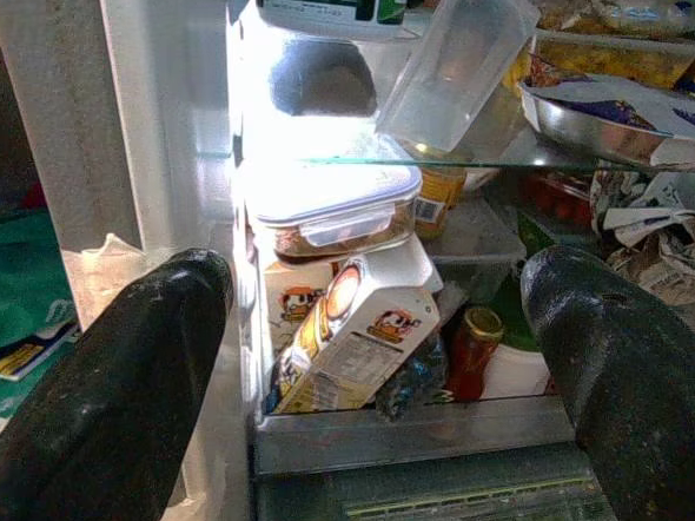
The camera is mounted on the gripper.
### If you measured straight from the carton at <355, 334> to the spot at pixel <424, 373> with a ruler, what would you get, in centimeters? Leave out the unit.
8.7

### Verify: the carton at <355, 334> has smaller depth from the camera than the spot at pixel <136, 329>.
No.

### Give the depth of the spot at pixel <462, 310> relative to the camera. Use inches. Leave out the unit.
17.7

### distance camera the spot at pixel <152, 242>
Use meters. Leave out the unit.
0.146

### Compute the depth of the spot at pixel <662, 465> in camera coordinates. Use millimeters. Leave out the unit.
62

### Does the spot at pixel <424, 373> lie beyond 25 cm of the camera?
Yes.

